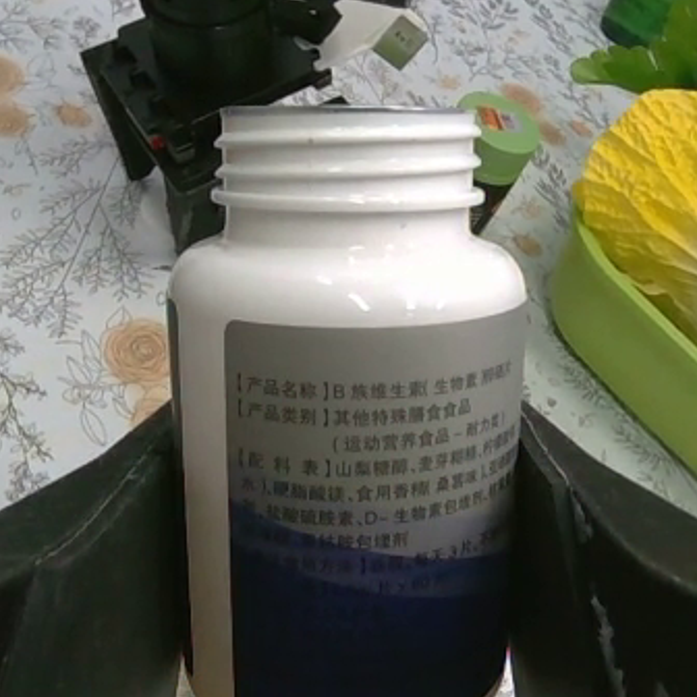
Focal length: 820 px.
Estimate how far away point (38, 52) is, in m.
0.511
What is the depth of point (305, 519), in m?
0.098
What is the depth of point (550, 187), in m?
0.608
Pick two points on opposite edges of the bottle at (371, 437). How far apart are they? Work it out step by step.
Actual size: about 4.4 cm
Endpoints: (179, 437), (517, 437)
Size in the image = 517 - 179 = 338 px
